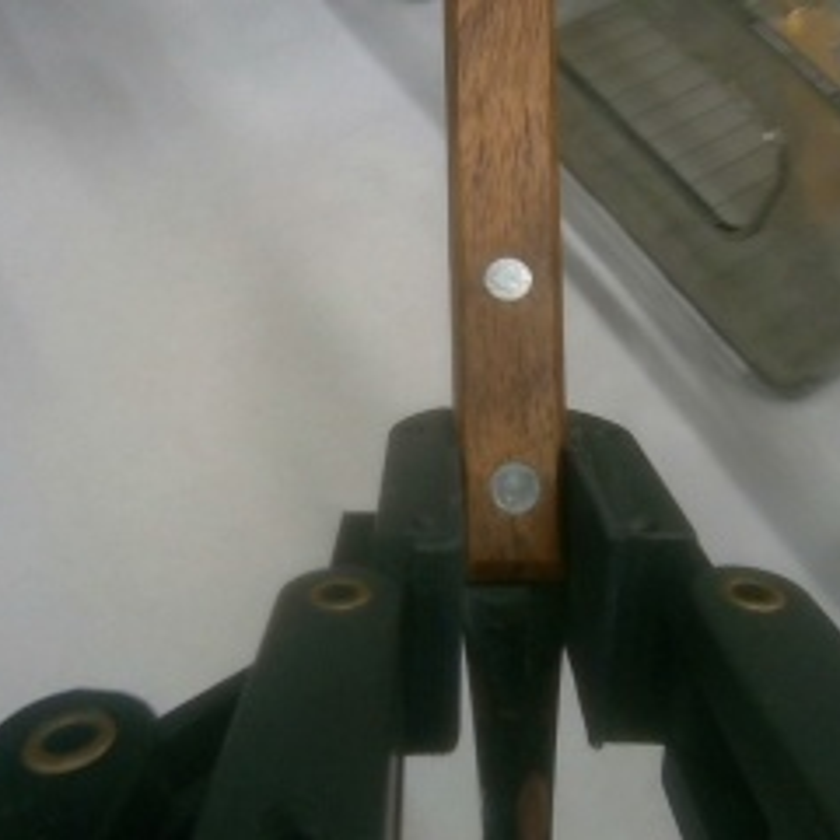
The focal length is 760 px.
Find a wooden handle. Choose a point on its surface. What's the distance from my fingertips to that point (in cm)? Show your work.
Where the fingertips would meet: pixel (496, 464), depth ≈ 11.2 cm
Wooden handle: pixel (523, 40), depth ≈ 8.8 cm
Ahead = object depth − fingertip depth = 8.8 − 11.2 = -2.4 cm
Right of the fingertips ≈ 0.1 cm
Down from the fingertips ≈ -5.1 cm
Straight-line distance = √(ahead² + right² + down²) = √((-2.4)² + 0.1² + (-5.1)²) = 5.6 cm
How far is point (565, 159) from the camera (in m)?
0.227
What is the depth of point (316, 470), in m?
0.187
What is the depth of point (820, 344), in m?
0.178
